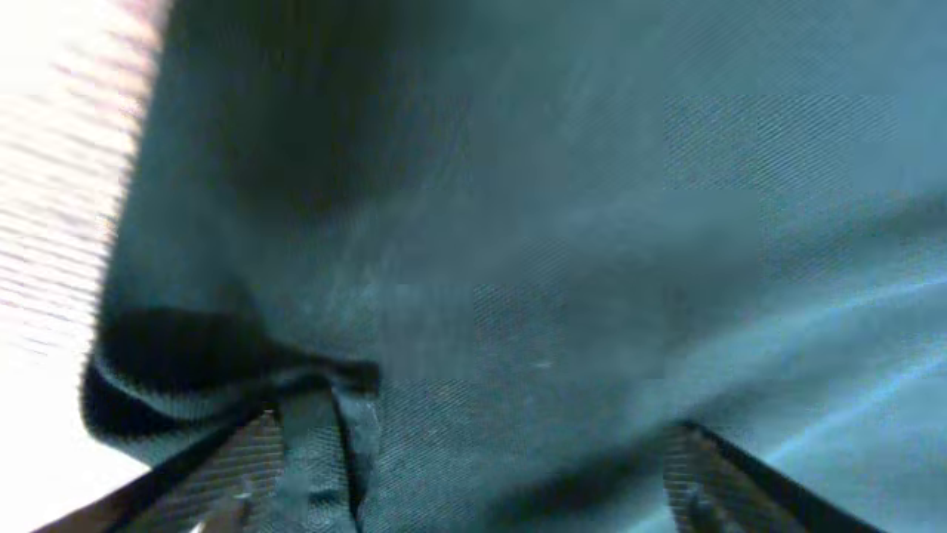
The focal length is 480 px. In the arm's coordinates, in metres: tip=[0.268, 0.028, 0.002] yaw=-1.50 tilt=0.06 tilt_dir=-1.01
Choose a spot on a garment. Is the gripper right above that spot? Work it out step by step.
Garment: pixel (573, 212)
Going straight down, the gripper lands at: (468, 401)
Error right in the image ≈ 0.019 m
Error up in the image ≈ 0.044 m
Image right, in the arm's axes = (cos(yaw), sin(yaw)) = (cos(-1.50), sin(-1.50)) = (0.071, -0.997)
Image up, in the arm's axes = (-sin(yaw), cos(yaw)) = (0.997, 0.071)
Move = error right · image right + error up · image up = 0.019 · (0.071, -0.997) + 0.044 · (0.997, 0.071) = (0.045, -0.016) m
Goal = tip + move = (0.268, 0.028) + (0.045, -0.016) = (0.313, 0.012) m
Distance to move = √(0.045² + (-0.016)²) = 0.048 m
Lined up (within 0.02 m)? 0.048 ≥ 0.02, so no
